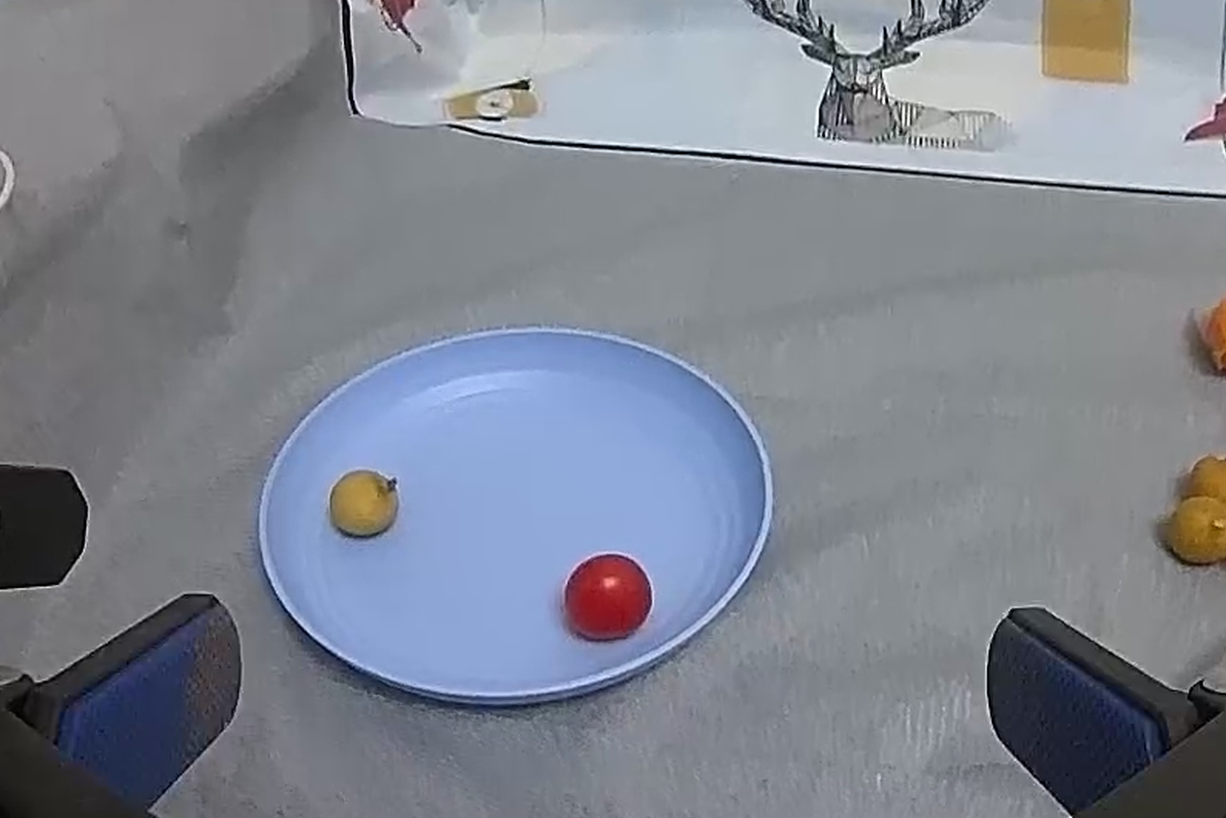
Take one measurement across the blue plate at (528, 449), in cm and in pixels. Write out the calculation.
Actual size ≈ 19.6 cm
Edges: (259, 517), (770, 517)
Size in the image = 770 − 259 = 511 px
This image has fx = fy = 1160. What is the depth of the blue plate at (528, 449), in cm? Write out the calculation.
Distance from the camera = focal length × actual size / size in the image = 1160 × 19.6 / 511 = 44.5 cm
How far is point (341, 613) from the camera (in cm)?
41.7
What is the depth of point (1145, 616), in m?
0.391
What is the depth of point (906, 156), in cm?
66.8
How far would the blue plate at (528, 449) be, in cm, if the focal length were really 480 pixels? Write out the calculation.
Distance from the camera = focal length × actual size / size in the image = 480 × 19.6 / 511 = 18.4 cm
